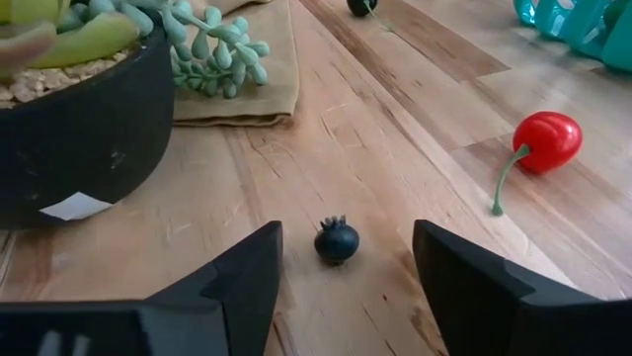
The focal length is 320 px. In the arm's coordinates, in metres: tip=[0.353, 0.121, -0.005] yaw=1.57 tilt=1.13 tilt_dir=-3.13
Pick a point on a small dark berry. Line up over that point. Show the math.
Small dark berry: at (337, 240)
Where the gripper would land: (353, 232)
Offset right in the image ≈ -0.005 m
Offset up in the image ≈ -0.003 m
Image right, in the arm's axes = (cos(yaw), sin(yaw)) = (cos(1.57), sin(1.57)) = (0.001, 1.000)
Image up, in the arm's axes = (-sin(yaw), cos(yaw)) = (-1.000, 0.001)
Move = offset right · image right + offset up · image up = -0.005 · (0.001, 1.000) + (-0.003) · (-1.000, 0.001) = (0.003, -0.005) m
Goal = tip + move = (0.353, 0.121) + (0.003, -0.005) = (0.356, 0.116) m
Length of the move = √(0.003² + (-0.005)²) = 0.006 m
Lined up before moving (within 0.02 m)? 0.006 < 0.02, so yes
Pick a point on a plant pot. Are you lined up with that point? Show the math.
Plant pot: at (80, 129)
Where the gripper would land: (353, 232)
Offset right in the image ≈ -0.076 m
Offset up in the image ≈ 0.008 m
Image right, in the arm's axes = (cos(yaw), sin(yaw)) = (cos(1.57), sin(1.57)) = (0.001, 1.000)
Image up, in the arm's axes = (-sin(yaw), cos(yaw)) = (-1.000, 0.001)
Move = offset right · image right + offset up · image up = -0.076 · (0.001, 1.000) + 0.008 · (-1.000, 0.001) = (-0.008, -0.076) m
Goal = tip + move = (0.353, 0.121) + (-0.008, -0.076) = (0.345, 0.045) m
Length of the move = √((-0.008)² + (-0.076)²) = 0.076 m
Lined up (within 0.02 m)? 0.076 ≥ 0.02, so no
